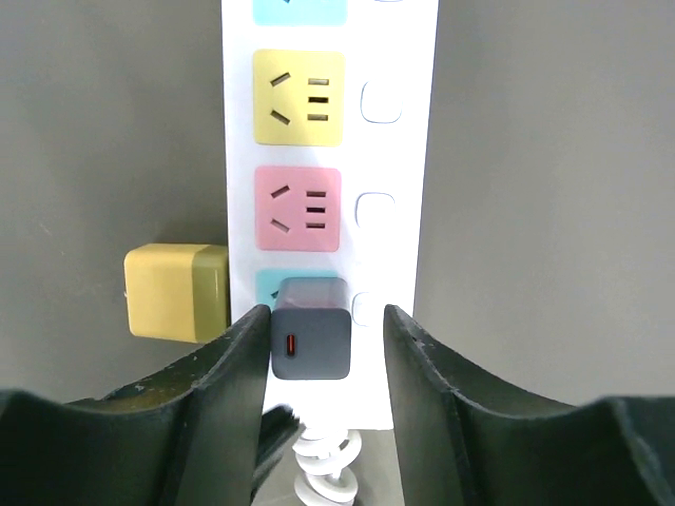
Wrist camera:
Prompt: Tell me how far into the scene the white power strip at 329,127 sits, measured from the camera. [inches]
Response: 6.1

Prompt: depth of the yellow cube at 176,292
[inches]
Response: 6.8

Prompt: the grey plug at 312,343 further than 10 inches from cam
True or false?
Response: false

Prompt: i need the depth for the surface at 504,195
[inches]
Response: 7.9

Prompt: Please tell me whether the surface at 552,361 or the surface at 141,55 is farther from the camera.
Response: surface at 552,361

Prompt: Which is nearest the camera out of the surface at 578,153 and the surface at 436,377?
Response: surface at 436,377

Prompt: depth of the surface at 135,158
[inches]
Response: 7.7

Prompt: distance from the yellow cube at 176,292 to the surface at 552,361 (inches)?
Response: 7.6

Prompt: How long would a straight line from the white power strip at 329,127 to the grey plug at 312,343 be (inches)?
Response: 3.1

